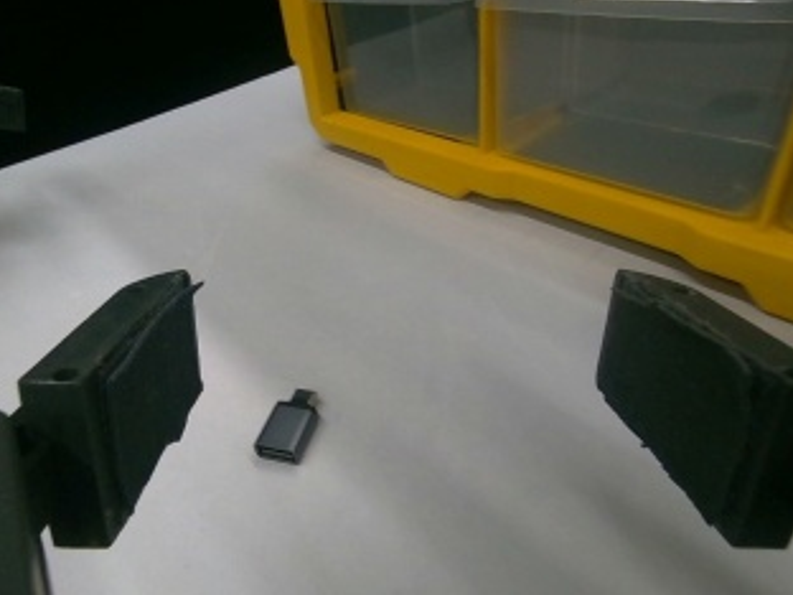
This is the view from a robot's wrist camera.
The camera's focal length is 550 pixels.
From the image, the width of the small black USB adapter is estimated at 1.5 centimetres.
The estimated depth of the small black USB adapter from the camera is 17.1 centimetres.
The span of the small black USB adapter along its longest direction is 2.5 centimetres.
